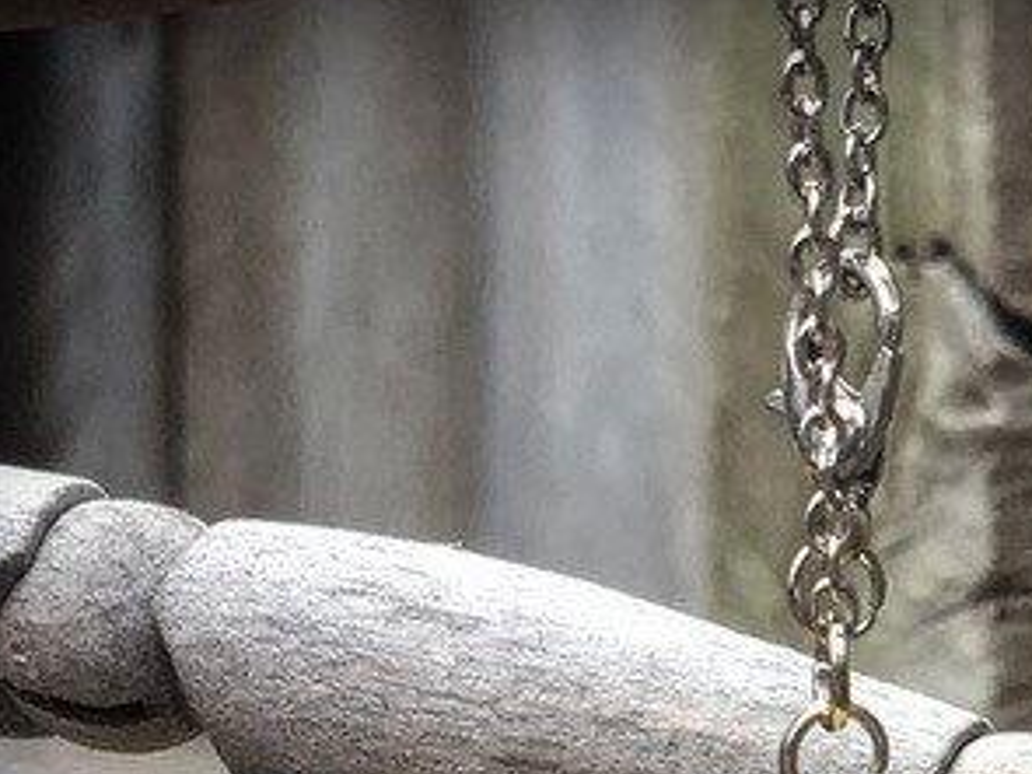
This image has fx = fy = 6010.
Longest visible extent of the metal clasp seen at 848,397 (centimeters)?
Maybe 1.2 cm.
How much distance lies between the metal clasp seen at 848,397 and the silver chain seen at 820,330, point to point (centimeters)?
0.4 cm or so.
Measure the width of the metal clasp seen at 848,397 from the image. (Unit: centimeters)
0.6 cm, roughly.
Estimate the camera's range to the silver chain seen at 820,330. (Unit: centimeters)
It's about 31.7 cm away.
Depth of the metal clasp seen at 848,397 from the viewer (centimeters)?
Close to 31.9 cm.
